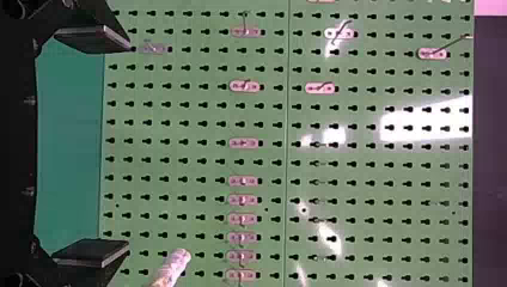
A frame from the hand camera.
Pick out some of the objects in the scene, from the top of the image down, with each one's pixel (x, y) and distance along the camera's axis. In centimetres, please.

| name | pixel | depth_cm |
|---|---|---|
| green metal pegboard | [319, 132] | 68.9 |
| pink pegboard hook | [234, 181] | 68.7 |

